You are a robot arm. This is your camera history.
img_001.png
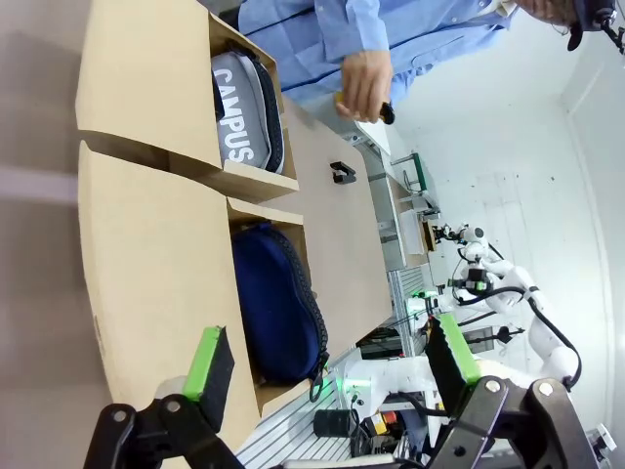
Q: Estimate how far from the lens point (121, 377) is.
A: Around 183mm
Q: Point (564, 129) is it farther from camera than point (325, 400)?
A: Yep
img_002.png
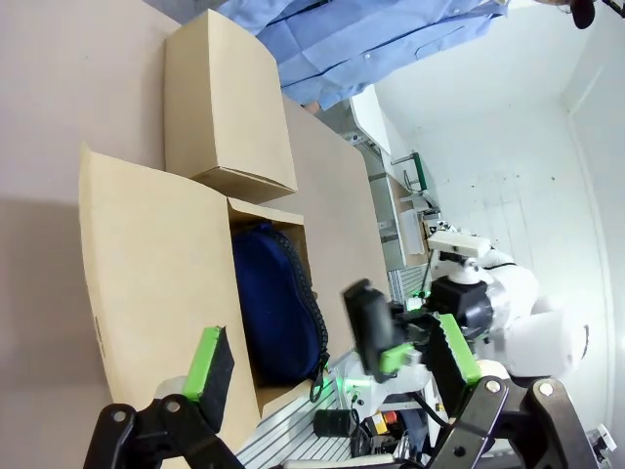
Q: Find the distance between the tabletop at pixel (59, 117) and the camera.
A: Around 274mm
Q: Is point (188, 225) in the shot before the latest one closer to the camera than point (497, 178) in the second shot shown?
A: Yep
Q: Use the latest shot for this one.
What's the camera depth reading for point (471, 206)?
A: Around 3264mm
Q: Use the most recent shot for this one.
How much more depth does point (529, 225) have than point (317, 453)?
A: Around 2169mm
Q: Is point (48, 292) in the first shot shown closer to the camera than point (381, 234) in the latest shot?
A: Yep
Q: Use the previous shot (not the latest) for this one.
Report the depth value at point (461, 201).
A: Around 3314mm
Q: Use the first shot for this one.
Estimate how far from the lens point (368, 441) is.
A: Around 1025mm
